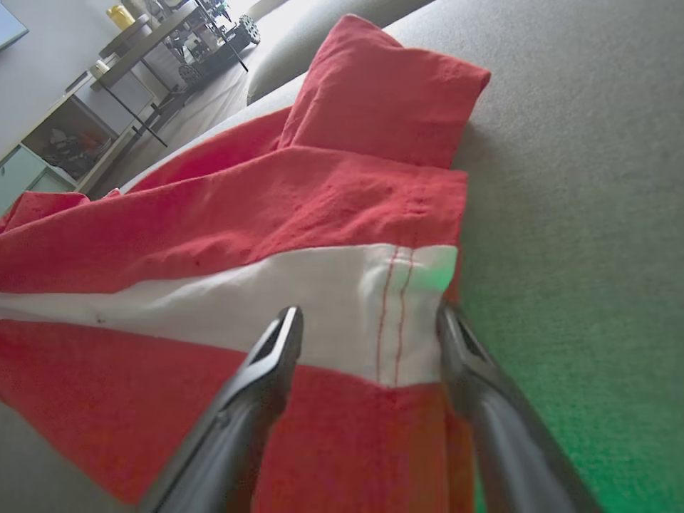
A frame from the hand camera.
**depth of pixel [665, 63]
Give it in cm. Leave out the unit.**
12.5

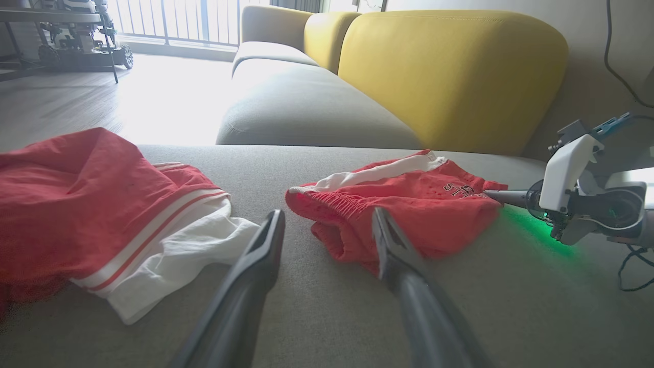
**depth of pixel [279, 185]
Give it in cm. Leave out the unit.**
32.5

